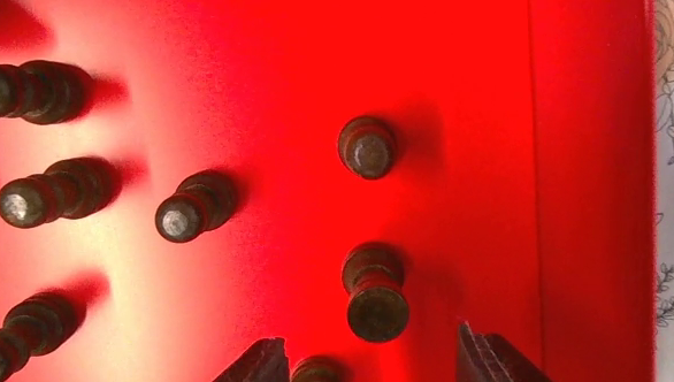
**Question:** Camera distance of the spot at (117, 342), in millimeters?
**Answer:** 142 millimeters

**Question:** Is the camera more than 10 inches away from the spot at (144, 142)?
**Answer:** no

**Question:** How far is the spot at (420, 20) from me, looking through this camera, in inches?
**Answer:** 4.9 inches

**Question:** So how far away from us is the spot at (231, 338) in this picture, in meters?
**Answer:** 0.142 meters

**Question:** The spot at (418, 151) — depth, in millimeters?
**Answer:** 131 millimeters

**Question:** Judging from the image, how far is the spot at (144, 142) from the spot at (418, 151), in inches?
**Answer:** 2.8 inches

